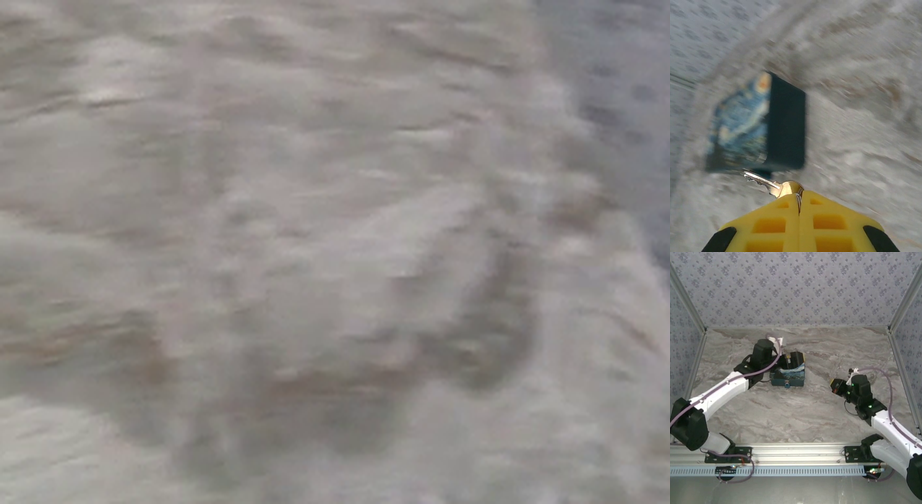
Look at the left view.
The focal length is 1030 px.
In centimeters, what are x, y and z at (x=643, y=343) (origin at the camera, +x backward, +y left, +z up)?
(-61.8, -18.1, -5.4)

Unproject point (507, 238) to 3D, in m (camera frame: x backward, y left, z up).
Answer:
(-0.564, -0.093, 0.008)

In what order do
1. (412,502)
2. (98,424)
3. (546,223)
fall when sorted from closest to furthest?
(98,424), (412,502), (546,223)

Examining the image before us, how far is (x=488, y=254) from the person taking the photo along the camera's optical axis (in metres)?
0.547

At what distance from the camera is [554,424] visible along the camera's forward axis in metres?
0.530

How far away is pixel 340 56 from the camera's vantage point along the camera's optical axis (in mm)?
525

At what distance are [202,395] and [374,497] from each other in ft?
0.299

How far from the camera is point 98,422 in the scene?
1.161ft

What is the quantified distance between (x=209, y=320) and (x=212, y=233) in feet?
0.127

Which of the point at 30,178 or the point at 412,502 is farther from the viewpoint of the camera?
the point at 412,502

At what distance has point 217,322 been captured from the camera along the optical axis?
16.03 inches

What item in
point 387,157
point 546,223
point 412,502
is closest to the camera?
point 412,502

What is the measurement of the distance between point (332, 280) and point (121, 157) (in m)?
0.112

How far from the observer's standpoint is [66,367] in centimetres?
35.4

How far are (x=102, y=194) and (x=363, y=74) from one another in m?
0.189

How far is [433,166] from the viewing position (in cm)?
54.4

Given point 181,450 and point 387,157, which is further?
point 387,157

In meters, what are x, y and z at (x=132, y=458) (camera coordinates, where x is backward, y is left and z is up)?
(-0.358, 0.072, -0.072)

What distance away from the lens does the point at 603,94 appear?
73.8cm

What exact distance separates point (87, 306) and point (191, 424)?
58 mm

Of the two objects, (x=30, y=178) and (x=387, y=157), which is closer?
(x=30, y=178)

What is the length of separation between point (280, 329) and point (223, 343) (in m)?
0.032

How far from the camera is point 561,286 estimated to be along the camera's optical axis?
1.912 ft
